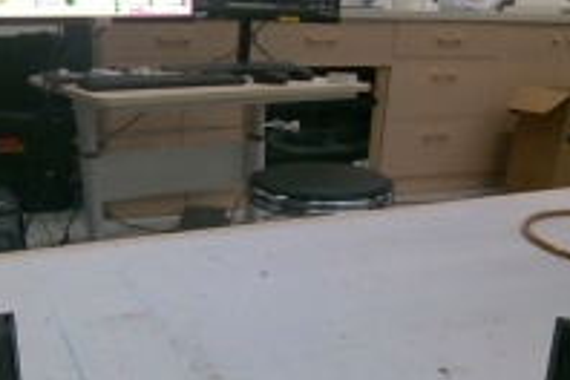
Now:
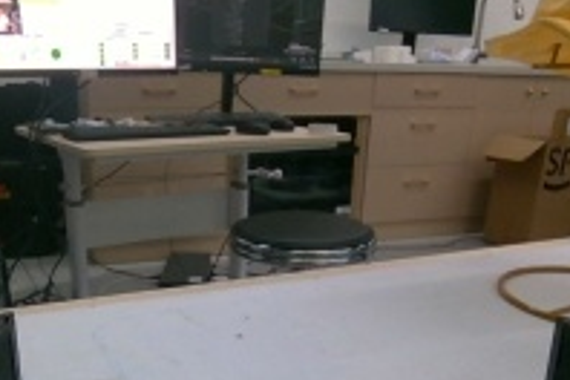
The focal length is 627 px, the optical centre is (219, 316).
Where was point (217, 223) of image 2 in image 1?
[233, 176]
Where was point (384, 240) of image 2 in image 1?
[402, 195]
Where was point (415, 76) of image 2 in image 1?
[438, 24]
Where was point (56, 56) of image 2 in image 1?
[69, 2]
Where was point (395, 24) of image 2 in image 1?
out of view
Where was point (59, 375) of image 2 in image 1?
[87, 309]
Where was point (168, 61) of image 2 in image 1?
[184, 8]
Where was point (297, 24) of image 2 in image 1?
out of view
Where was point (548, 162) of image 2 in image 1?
out of view
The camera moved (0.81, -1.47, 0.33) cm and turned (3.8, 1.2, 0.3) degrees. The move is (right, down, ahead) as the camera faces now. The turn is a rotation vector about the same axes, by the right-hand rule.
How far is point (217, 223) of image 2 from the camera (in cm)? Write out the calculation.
Same point in image 1: (233, 176)
Lens distortion: small
Corrected for the turn = (233, 176) rotated by (-3.8, -1.2, -0.3) degrees = (219, 219)
Shift in y = 219 - 223 = -4 px, too small to triangulate
Depth by eye ≈ 214.0 cm
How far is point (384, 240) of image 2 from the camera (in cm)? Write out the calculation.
Same point in image 1: (402, 195)
Lens distortion: small
Corrected for the turn = (402, 195) rotated by (-3.8, -1.2, -0.3) degrees = (385, 237)
Shift in y = 237 - 240 = -3 px, too small to triangulate
Depth by eye ≈ 309.9 cm
